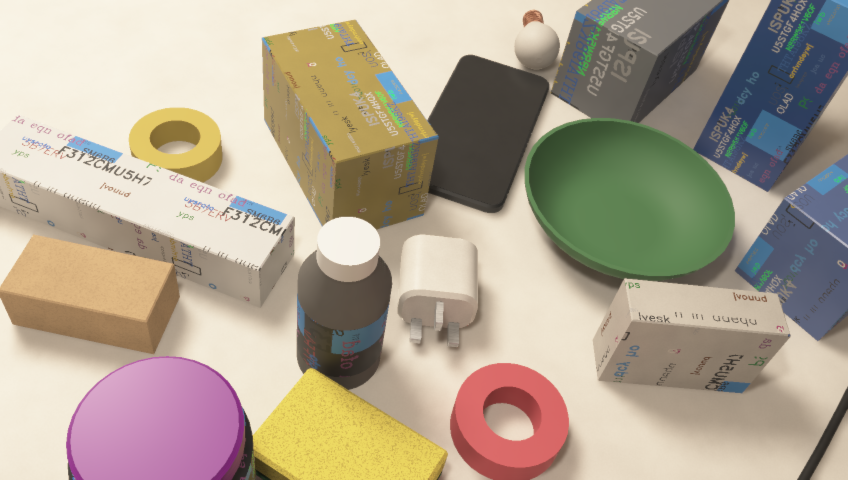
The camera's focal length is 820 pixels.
If I'm looking through this camera, how far away is the bottle at (343,303)?
395 millimeters
What distance is the box at (633,54) from the camera at?
573 millimeters
depth of the spot at pixel (187,143)
558 millimeters
How far off is the spot at pixel (362,34) from whoever took this picture?
541 millimeters
Is the spot at pixel (326,447) further back in the scene than the spot at pixel (178,415)?
yes
